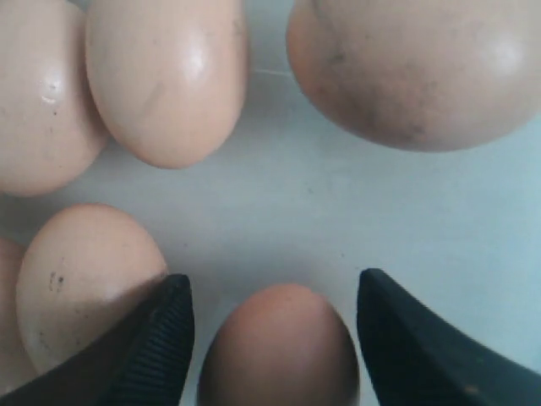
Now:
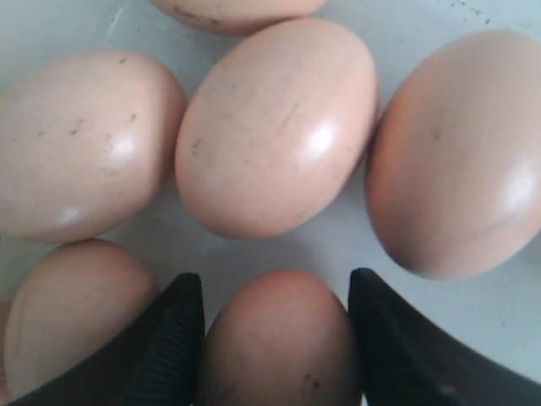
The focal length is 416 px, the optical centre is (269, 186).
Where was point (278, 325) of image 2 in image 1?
[53, 245]
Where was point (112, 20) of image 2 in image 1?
out of view
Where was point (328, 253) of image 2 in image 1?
[165, 188]
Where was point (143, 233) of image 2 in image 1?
[26, 227]
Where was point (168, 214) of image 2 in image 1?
[37, 204]
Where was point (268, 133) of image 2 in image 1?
out of view
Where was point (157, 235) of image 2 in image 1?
[36, 225]
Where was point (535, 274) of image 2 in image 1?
[332, 138]
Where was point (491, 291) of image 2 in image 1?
[302, 168]
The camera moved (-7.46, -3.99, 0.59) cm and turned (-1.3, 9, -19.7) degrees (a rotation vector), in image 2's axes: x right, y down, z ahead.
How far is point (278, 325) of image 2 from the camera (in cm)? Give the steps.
In image 1: (53, 245)
Lens distortion: small
Without the rotation = (53, 245) rotated by (1.3, -9, 19.7) degrees = (-43, 145)
Shift in x = -43 − 278 = -321 px
Pixels from centre = -43 − 269 = -312 px
Depth = (focal length × move right − pixels from centre × move ahead) / shift = (416 × (-7.46) − (-312) × 0.59) / (-321) = (-3103.36 − (-184.08)) / (-321) = -2919.28 / (-321) = 9.1 cm
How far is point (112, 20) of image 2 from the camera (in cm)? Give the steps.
In image 1: out of view, so can't triangulate
Depth ≈ 13.8 cm
